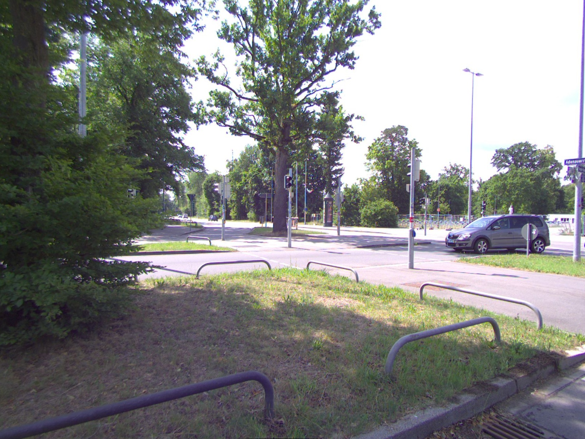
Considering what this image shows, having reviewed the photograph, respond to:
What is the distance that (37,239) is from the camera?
3380mm

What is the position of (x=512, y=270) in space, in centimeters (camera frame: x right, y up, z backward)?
(608, -135, -1011)

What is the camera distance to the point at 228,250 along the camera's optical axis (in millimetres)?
13458

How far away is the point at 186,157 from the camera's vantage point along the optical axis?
105ft

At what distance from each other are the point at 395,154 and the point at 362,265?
240 feet

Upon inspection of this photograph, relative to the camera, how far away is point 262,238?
1936 cm

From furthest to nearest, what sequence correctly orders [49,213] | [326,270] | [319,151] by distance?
[319,151], [326,270], [49,213]

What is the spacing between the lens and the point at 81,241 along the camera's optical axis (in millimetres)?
3733

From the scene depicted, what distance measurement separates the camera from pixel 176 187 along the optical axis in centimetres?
6626

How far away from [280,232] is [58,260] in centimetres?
2028

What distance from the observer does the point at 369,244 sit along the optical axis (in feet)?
58.6

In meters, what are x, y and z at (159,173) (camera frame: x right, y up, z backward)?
(-11.15, 3.68, -29.86)

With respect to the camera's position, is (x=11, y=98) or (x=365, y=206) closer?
(x=11, y=98)

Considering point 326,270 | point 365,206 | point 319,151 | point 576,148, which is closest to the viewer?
point 326,270

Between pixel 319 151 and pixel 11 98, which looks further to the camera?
pixel 319 151

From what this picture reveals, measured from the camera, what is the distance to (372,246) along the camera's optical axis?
54.9 feet

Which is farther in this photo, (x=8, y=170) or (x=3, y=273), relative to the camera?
(x=8, y=170)

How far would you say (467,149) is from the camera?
2794cm

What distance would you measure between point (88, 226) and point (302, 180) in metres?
74.2

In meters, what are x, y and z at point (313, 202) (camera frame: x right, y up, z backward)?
(4.29, 3.28, -74.03)

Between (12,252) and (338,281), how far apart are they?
5.56 meters

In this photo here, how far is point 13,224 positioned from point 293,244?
13.4 meters

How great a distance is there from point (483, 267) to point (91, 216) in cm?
1026
